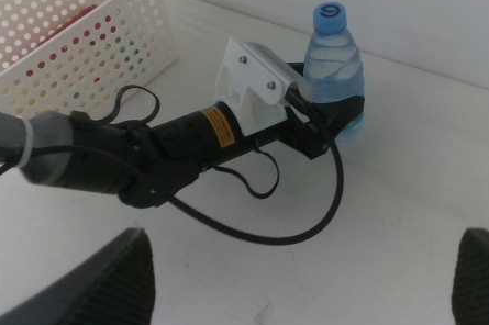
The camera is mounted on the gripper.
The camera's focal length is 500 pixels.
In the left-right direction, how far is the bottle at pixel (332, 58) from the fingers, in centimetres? right by 4.5 cm
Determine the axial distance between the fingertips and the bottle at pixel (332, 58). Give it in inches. around 14.6 in
